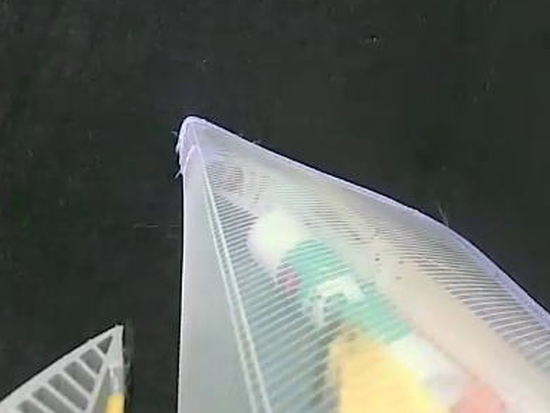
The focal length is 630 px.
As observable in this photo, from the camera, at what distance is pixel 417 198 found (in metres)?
0.30

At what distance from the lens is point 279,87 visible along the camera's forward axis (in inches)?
11.63

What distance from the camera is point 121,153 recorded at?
27.8cm

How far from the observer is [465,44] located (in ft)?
1.03

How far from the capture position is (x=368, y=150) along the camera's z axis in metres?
0.30

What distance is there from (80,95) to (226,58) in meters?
0.07

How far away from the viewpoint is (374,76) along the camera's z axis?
305 millimetres

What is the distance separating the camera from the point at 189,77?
28.8 centimetres

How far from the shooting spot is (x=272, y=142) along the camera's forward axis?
0.959 ft

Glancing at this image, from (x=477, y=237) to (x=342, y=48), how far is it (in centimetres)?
10.9

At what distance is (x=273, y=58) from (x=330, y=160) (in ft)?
0.18

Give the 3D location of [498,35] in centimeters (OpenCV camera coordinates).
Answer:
(10.5, -8.0, 31.9)

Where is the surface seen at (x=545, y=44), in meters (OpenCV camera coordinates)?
(0.128, -0.077, 0.324)

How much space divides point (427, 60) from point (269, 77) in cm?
7.6

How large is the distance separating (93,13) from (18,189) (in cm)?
8.5

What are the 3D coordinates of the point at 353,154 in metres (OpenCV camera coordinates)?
(0.036, -0.024, 0.299)

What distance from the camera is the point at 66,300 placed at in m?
0.27

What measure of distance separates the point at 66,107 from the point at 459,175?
183 mm
